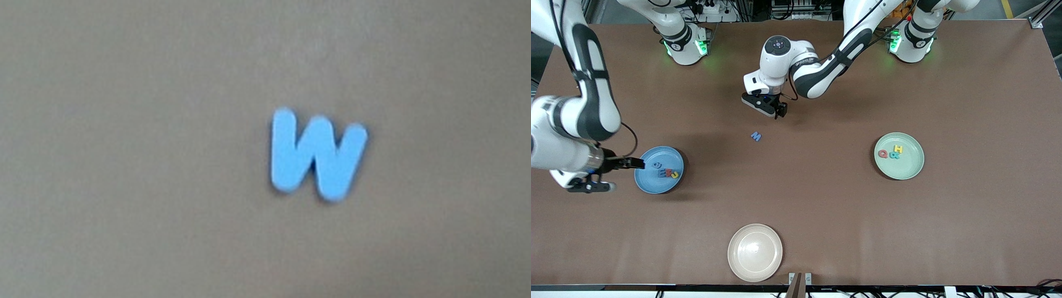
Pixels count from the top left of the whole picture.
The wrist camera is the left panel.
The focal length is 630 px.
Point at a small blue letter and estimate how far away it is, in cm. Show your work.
Position in the image: (316, 156)
Opposite edges: (270, 147), (357, 166)
Apparent size = √((357 − 270)² + (166 − 147)²) = 89 px
Physical size ≈ 3.5 cm
Depth = focal length × physical size / apparent size = 630 × 3.5 / 89 = 24.8 cm
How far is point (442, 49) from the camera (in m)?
0.268
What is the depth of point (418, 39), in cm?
26.7
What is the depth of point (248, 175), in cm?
25.3
